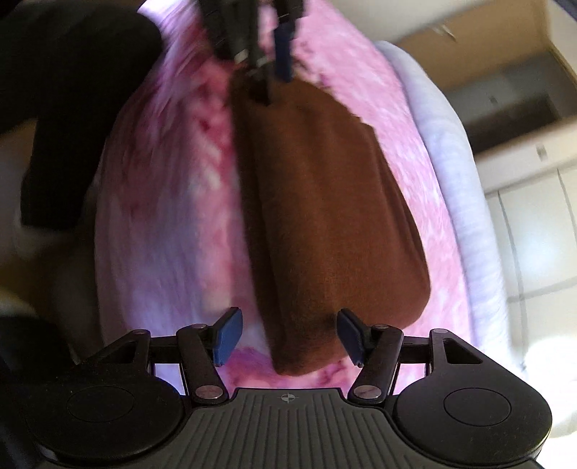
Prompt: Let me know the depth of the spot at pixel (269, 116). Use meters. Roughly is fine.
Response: 0.20

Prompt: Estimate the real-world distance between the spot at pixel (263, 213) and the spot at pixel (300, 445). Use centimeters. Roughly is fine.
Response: 15

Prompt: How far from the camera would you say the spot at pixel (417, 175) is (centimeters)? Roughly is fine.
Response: 60

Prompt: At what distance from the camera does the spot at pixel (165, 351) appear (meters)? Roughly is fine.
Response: 0.08

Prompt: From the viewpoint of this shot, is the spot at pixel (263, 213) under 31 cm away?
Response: Yes

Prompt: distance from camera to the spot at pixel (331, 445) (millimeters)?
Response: 42

